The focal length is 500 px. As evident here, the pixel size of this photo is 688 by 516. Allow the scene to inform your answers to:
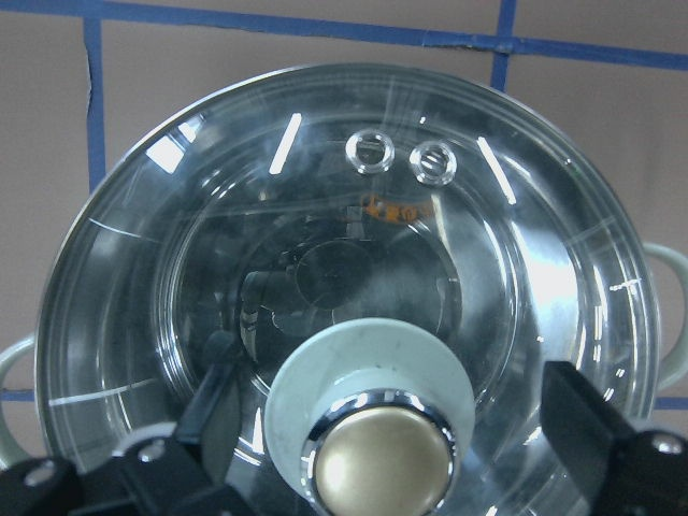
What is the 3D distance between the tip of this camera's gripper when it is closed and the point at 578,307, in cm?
9.5

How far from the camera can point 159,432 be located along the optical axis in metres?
0.109

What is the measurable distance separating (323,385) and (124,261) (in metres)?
0.100

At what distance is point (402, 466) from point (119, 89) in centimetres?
26.4

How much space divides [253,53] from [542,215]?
0.193 metres

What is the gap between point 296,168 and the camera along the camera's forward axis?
211 millimetres

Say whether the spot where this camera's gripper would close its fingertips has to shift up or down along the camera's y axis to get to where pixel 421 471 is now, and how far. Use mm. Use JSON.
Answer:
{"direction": "down", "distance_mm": 20}

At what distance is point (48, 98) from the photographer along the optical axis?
0.289m

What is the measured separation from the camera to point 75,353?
190 millimetres

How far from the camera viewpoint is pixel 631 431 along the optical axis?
0.357 ft

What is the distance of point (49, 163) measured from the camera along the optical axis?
0.972ft

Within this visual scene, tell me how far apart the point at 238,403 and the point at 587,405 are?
9.2 centimetres

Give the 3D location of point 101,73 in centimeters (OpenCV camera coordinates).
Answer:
(-14.5, -10.5, 28.9)

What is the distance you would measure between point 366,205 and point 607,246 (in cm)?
10.0

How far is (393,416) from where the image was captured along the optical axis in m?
0.134

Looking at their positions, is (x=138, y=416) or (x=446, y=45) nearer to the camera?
(x=138, y=416)

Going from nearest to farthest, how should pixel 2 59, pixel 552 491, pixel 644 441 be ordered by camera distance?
pixel 644 441, pixel 552 491, pixel 2 59

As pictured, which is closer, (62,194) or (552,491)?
(552,491)

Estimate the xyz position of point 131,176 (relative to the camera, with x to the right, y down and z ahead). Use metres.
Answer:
(-0.080, -0.029, 0.182)

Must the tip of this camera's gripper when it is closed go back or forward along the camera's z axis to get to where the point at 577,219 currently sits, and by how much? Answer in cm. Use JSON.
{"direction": "forward", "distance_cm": 3.4}

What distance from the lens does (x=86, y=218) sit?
0.589 feet

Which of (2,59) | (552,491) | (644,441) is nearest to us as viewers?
(644,441)

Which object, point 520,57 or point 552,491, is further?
point 520,57

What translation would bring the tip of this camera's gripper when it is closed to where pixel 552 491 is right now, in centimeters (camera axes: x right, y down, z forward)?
(7.2, 6.0, 5.1)

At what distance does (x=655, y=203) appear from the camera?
332 mm

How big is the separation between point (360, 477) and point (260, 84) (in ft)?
0.432

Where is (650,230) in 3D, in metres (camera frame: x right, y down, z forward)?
(0.200, -0.017, 0.336)
